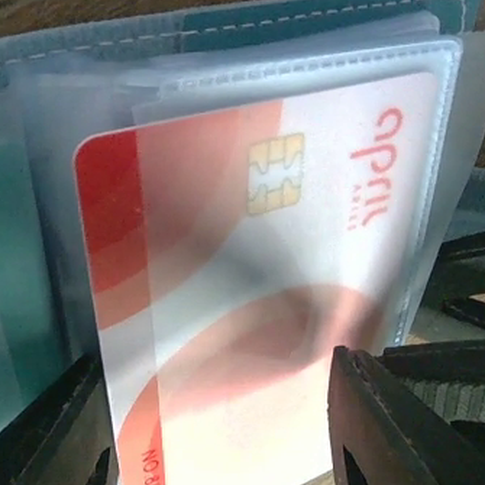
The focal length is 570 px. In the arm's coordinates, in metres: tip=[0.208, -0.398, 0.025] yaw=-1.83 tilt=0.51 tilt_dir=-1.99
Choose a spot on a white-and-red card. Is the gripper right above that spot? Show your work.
White-and-red card: pixel (251, 229)
Going straight down, the gripper lands at: (226, 383)
Error right in the picture ≈ 0.003 m
Error up in the picture ≈ 0.032 m
Picture right, in the arm's axes = (cos(yaw), sin(yaw)) = (cos(-1.83), sin(-1.83)) = (-0.256, -0.967)
Picture up, in the arm's axes = (-sin(yaw), cos(yaw)) = (0.967, -0.256)
Move = error right * picture right + error up * picture up = 0.003 * (-0.256, -0.967) + 0.032 * (0.967, -0.256) = (0.030, -0.011) m
Goal = tip + move = (0.208, -0.398) + (0.030, -0.011) = (0.238, -0.409) m
Length of the move = sqrt(0.030^2 + (-0.011)^2) = 0.032 m
Lined up (within 0.02 m)? 0.032 >= 0.02, so no
